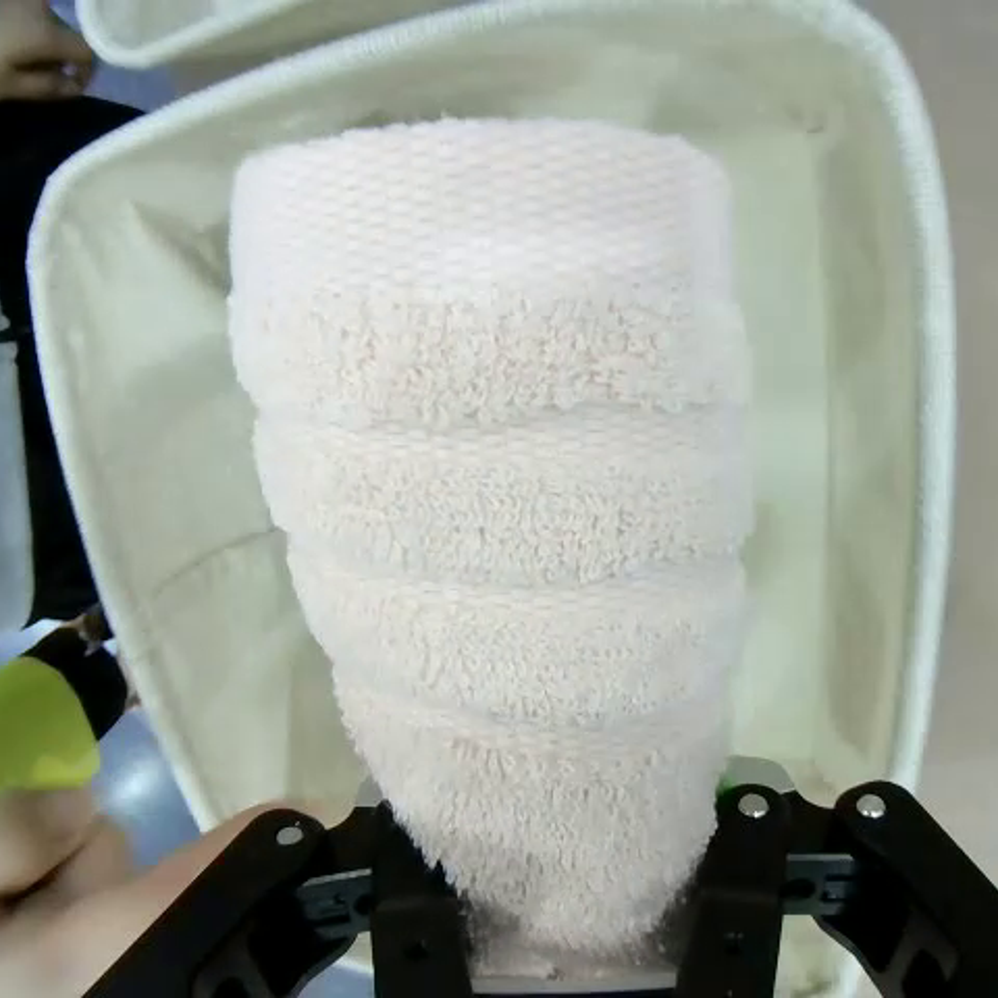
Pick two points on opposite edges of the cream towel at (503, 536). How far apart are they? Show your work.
True span ≈ 5.8 cm
Opposite edges: (285, 541), (747, 532)
Apparent span = √((747 − 285)² + (541 − 532)²) = 462 px
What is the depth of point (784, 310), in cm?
25.0
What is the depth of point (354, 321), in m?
0.08
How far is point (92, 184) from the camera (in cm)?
16.3
